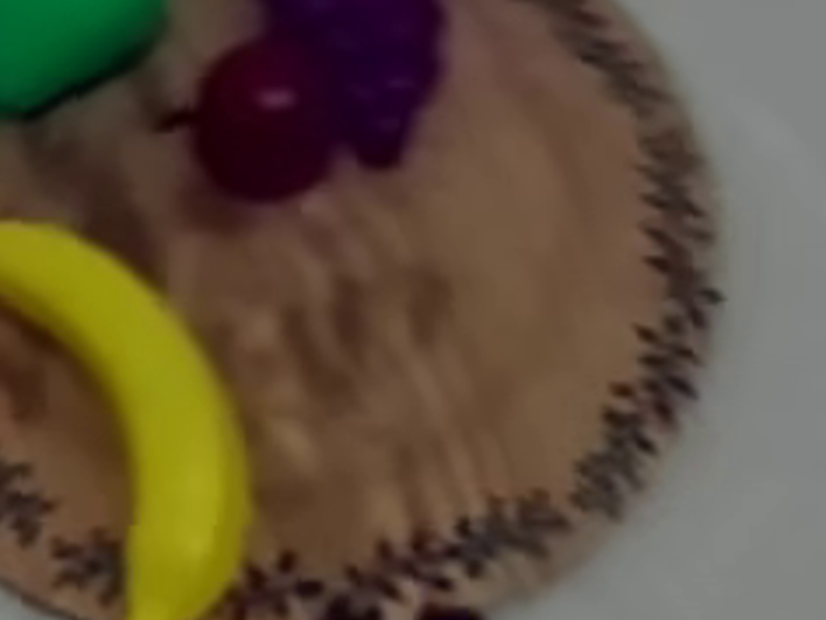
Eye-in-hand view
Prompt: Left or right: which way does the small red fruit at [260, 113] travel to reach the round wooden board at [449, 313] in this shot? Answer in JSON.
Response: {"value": "right"}

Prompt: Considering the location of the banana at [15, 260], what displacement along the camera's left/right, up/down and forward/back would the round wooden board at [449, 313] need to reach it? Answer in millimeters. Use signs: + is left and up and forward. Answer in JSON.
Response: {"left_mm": 125, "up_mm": 13, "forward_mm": -51}

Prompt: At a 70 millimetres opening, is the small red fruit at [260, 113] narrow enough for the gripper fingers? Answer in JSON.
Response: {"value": true}

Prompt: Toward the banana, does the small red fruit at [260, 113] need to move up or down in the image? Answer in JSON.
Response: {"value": "down"}

